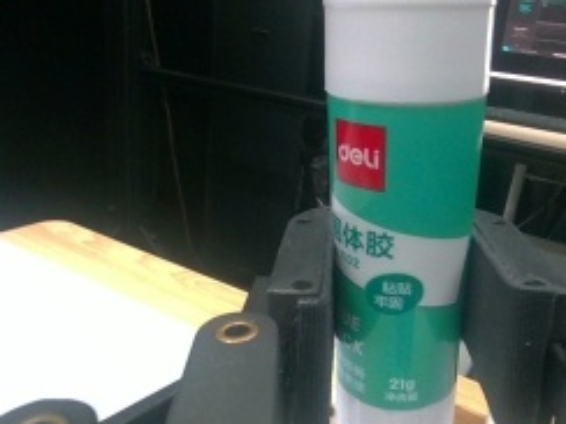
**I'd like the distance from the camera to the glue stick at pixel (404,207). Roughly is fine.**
79mm or so.

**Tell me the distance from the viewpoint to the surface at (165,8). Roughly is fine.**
Looks like 1270mm.

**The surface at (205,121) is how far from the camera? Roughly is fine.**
1323mm, roughly.

